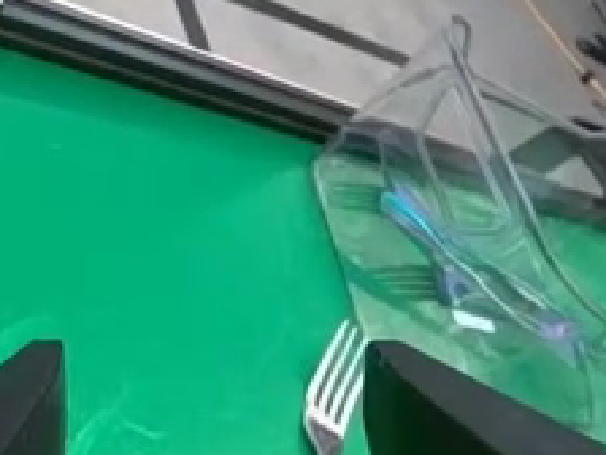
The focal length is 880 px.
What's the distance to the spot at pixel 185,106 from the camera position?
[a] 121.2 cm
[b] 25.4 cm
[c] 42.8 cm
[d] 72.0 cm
[c] 42.8 cm

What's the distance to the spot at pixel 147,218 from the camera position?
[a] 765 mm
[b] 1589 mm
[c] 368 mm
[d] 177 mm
[c] 368 mm

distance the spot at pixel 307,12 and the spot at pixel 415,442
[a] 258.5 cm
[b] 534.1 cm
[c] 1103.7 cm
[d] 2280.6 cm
[a] 258.5 cm

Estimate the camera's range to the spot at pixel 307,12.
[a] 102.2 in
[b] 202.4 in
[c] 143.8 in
[a] 102.2 in

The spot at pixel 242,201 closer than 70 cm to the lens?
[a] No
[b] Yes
[b] Yes

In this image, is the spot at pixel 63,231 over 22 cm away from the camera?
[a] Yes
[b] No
[a] Yes

